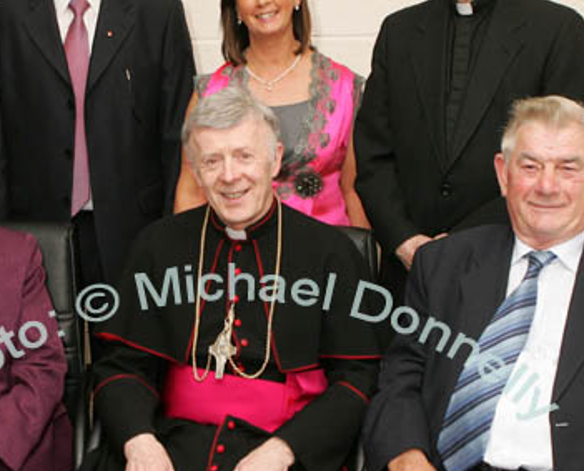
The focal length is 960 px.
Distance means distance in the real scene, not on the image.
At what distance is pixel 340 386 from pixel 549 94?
2.87 ft

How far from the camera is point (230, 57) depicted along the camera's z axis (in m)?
2.60

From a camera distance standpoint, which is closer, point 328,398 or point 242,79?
point 328,398

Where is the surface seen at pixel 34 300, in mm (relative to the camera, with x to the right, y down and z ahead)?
(-614, 155, 2275)

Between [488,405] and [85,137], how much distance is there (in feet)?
4.40

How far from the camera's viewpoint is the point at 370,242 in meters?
2.27

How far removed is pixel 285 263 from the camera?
84.2 inches

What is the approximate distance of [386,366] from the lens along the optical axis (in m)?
2.10

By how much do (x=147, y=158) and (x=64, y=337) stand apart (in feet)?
1.99

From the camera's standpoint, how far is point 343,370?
2103mm

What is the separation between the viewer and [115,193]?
2.66m

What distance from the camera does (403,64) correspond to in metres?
2.44

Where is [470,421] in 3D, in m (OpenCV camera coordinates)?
(0.35, 0.37, 1.93)

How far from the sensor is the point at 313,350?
2.09 metres

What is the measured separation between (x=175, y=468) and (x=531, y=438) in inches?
28.1

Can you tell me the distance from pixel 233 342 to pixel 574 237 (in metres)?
0.75

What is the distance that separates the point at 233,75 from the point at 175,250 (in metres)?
0.62

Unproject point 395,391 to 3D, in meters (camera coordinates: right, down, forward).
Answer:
(0.21, 0.33, 2.03)

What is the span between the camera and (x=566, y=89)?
231 centimetres

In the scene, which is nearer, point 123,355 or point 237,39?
point 123,355
